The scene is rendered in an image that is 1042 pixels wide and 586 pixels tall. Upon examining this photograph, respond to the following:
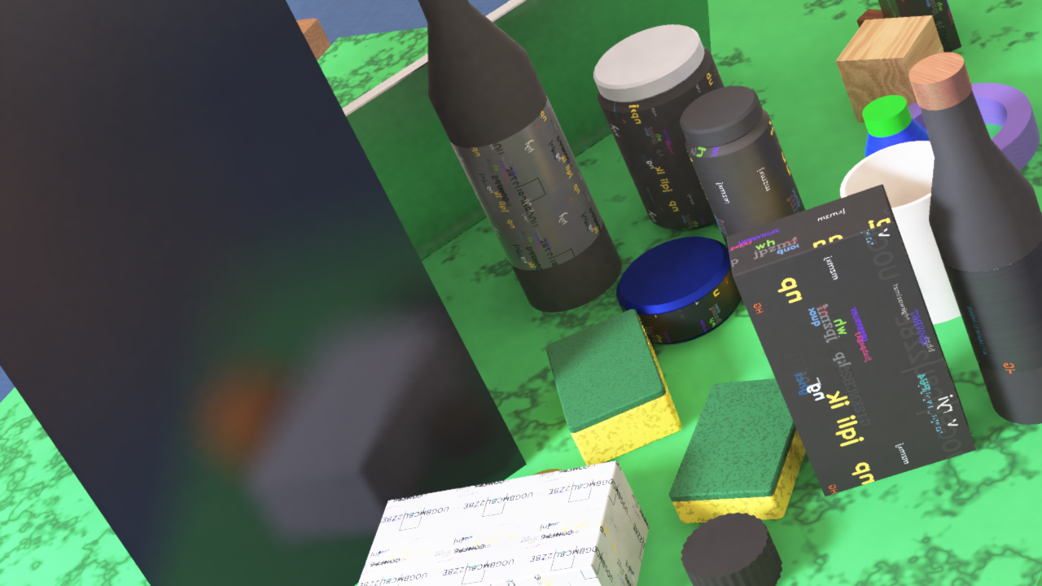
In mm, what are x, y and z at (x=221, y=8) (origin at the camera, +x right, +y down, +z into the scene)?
(-169, -161, 1108)

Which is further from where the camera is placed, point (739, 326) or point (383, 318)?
point (739, 326)

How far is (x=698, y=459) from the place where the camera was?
1.201m

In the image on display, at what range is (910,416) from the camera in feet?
3.718

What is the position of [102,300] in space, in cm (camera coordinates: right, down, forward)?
(-24.2, 0.4, 113.3)

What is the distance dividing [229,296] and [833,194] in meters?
0.483

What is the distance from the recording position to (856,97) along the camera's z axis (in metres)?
1.477

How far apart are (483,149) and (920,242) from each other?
319 millimetres

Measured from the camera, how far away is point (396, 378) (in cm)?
124.1

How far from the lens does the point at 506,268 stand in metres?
1.525

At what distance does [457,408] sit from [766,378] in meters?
0.203

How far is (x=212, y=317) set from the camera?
116.8 centimetres

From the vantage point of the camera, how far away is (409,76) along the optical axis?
1421mm

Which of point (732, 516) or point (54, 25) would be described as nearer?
point (54, 25)

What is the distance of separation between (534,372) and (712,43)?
43.1 centimetres

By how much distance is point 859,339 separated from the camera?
3.621 feet

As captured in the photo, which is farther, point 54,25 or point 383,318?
point 383,318
